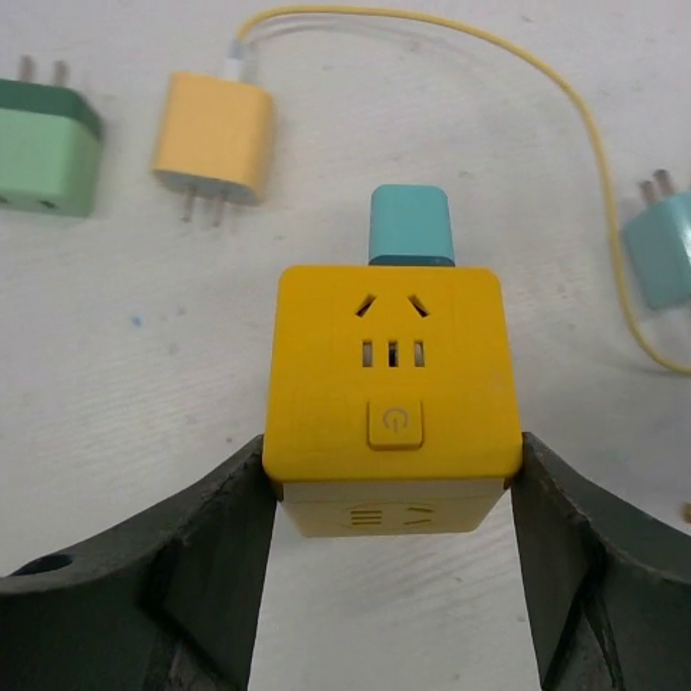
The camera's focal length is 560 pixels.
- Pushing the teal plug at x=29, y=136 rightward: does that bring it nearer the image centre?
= yes
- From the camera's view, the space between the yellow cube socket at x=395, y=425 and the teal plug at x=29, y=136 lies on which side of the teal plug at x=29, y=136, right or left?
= right
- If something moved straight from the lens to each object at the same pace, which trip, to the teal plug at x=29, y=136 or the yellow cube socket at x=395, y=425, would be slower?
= the teal plug
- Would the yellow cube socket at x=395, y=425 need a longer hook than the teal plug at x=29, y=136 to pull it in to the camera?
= no
